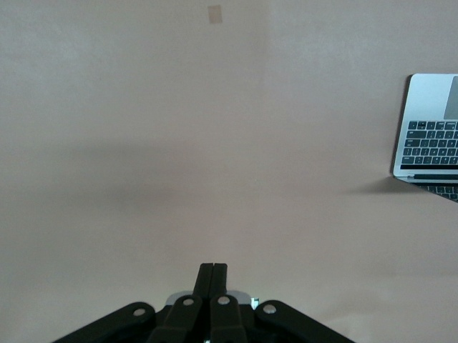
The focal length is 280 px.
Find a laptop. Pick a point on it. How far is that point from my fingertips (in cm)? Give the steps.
Where the fingertips would meet: at (213, 279), depth ≈ 16.4 cm
Laptop: at (425, 163), depth ≈ 59.1 cm
Ahead = object depth - fingertip depth = 59.1 - 16.4 = 42.7 cm
Right of the fingertips ≈ 42.8 cm
Down from the fingertips ≈ -8.5 cm
Distance = sqrt(ahead^2 + right^2 + down^2) = sqrt(42.7^2 + 42.8^2 + (-8.5)^2) = 61.1 cm
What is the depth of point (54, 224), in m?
0.632
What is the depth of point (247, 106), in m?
0.558
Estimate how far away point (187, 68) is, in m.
0.536
